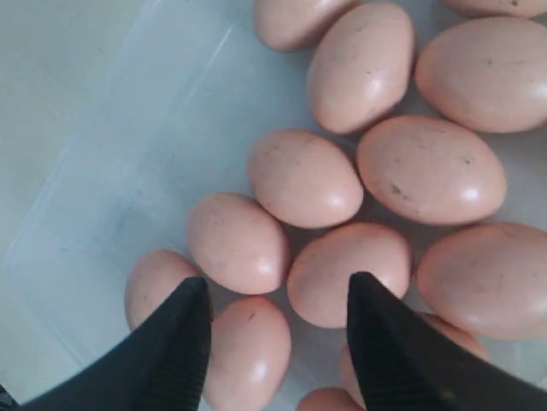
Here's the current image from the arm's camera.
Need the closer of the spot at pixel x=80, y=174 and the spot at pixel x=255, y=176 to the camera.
The spot at pixel x=255, y=176.
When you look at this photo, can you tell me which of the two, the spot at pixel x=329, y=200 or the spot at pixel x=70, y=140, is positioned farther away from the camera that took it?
The spot at pixel x=70, y=140.
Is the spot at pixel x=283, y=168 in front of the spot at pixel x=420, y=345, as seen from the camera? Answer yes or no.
No.
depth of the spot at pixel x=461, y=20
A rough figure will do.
194mm.
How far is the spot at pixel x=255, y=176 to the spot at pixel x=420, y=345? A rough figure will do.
120mm.
